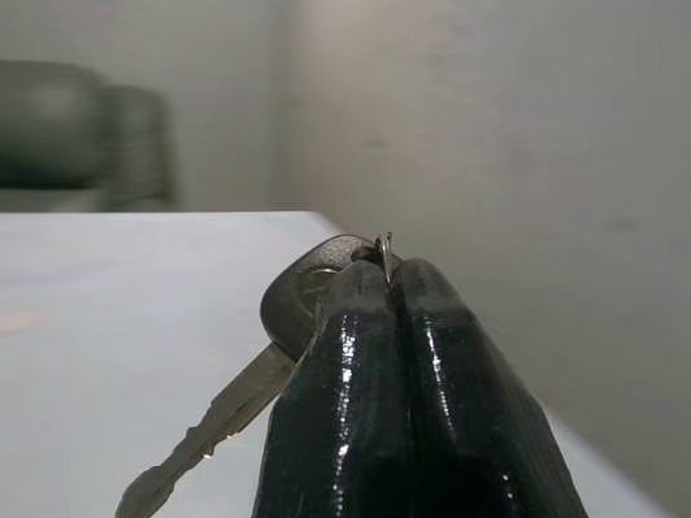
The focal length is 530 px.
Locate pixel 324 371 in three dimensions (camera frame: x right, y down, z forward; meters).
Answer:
(-0.003, 0.014, 0.065)

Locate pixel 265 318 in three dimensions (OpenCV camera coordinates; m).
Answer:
(-0.017, 0.013, 0.114)

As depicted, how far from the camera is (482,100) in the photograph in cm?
77.2

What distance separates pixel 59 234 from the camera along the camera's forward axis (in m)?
0.83

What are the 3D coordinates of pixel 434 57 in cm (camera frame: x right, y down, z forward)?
(14.0, -32.0, 83.7)

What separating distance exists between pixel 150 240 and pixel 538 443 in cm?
81.7

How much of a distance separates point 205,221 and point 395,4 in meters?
0.51

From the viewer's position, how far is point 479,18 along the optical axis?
77.2 centimetres

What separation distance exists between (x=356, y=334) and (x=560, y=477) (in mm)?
29

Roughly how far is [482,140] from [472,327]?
747 millimetres

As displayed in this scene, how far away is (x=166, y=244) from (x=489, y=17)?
22.95 inches

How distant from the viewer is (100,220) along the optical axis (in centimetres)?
86.8

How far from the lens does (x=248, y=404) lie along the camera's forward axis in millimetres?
113

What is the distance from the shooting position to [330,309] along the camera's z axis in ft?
0.25

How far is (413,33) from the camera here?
884mm

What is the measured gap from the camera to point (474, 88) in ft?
2.56

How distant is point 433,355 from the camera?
0.222 ft
